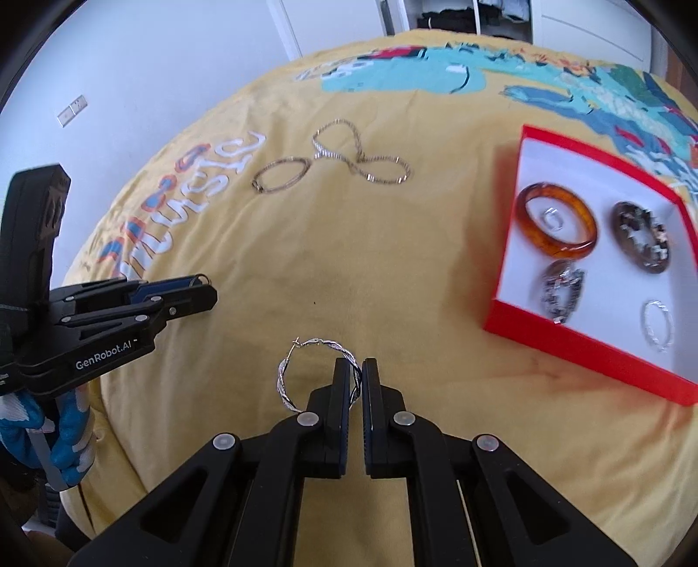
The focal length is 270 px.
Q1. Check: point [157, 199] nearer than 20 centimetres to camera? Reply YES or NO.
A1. NO

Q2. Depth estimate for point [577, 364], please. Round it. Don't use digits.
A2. eleven centimetres

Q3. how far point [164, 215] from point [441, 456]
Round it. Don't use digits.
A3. thirty-eight centimetres

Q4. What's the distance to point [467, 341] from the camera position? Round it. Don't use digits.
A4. fourteen centimetres

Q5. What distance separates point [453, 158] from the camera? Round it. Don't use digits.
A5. twenty-one centimetres

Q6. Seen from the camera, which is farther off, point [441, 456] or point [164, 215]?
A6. point [164, 215]

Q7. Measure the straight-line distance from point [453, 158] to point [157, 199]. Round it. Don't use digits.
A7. forty-two centimetres

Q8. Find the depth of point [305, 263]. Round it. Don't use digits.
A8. nineteen centimetres

